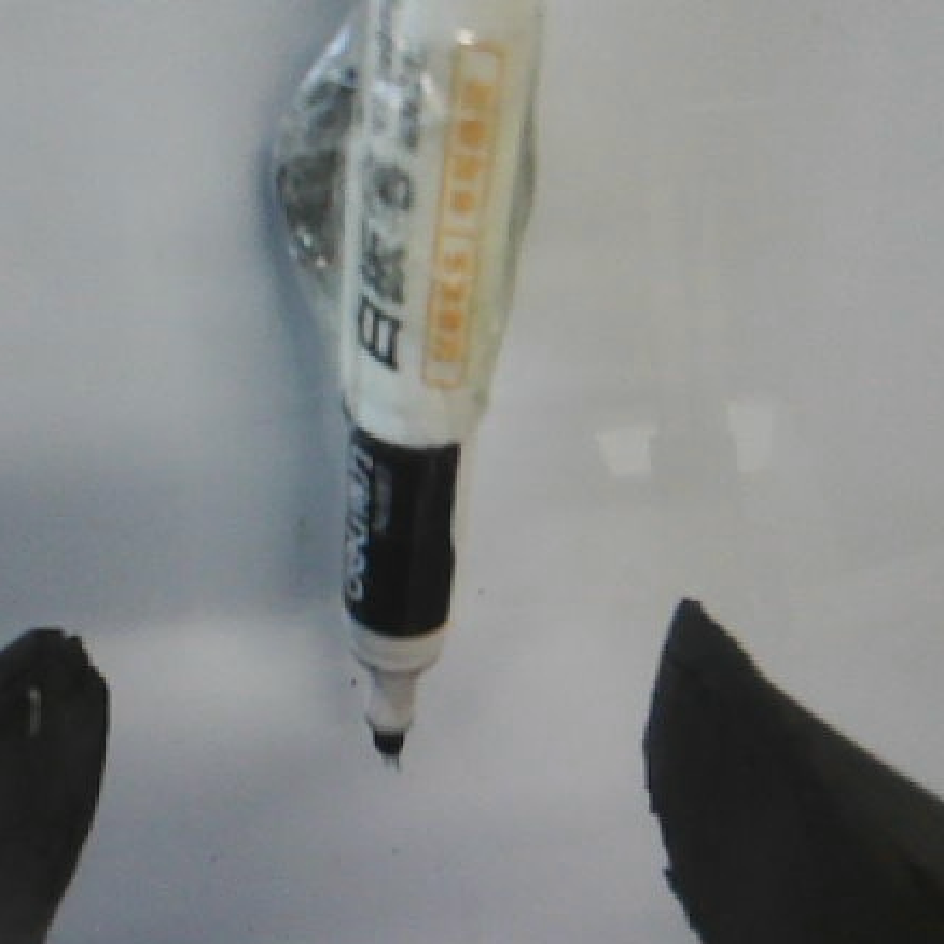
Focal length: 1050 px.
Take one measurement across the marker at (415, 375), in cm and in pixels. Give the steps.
True size ~ 1.7 cm
Endpoints: (342, 369), (488, 382)
Apparent size = sqrt((488 - 342)**2 + (382 - 369)**2) = 147 px
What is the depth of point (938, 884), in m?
0.070
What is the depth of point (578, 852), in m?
0.216
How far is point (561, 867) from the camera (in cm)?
21.9
